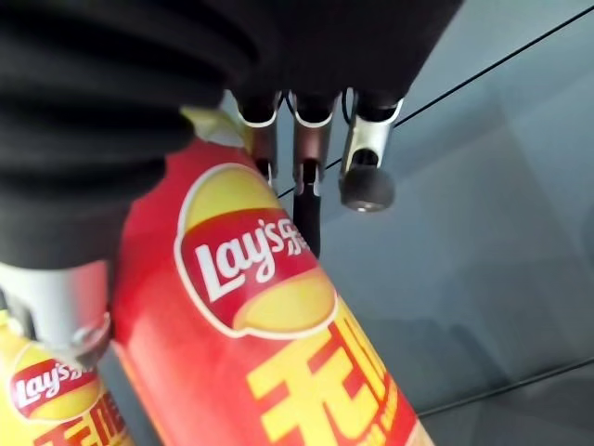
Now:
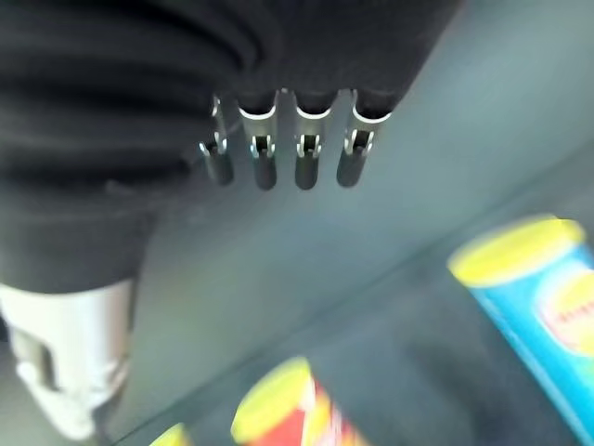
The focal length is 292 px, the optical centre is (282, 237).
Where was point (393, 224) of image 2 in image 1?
[466, 63]
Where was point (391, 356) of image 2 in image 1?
[422, 273]
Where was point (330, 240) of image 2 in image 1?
hidden
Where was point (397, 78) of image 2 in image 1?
on the gripper
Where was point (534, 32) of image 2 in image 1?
out of view
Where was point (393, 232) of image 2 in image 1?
[463, 77]
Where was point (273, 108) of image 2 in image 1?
on the gripper
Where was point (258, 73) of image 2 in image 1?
on the gripper
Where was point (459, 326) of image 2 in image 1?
[544, 235]
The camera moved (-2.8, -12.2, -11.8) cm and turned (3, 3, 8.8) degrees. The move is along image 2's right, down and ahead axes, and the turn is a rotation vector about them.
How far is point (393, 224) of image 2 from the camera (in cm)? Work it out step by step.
Match in image 1: (466, 63)
Lens distortion: small
Without the rotation = (466, 63) rotated by (-3, -3, -8.8) degrees = (415, 64)
Parallax in y = 64 - 224 = -160 px
Pixels from centre = 64 - 237 = -173 px
Depth = (focal length * move down - pixels from centre * move ahead) / parallax = (292 * (-12.2) - (-173) * (-11.8)) / (-160) = (-3562.4 - 2041.4) / (-160) = -5603.8 / (-160) = 35.0 cm
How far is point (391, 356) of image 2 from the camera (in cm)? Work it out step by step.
Match in image 1: (422, 273)
Lens distortion: small
Without the rotation = (422, 273) rotated by (-3, -3, -8.8) degrees = (409, 267)
Parallax in y = 267 - 356 = -89 px
Pixels from centre = 267 - 237 = 30 px
Depth = (focal length * move down - pixels from centre * move ahead) / parallax = (292 * (-12.2) - 30 * (-11.8)) / (-89) = (-3562.4 - (-354)) / (-89) = -3208.4 / (-89) = 36.0 cm
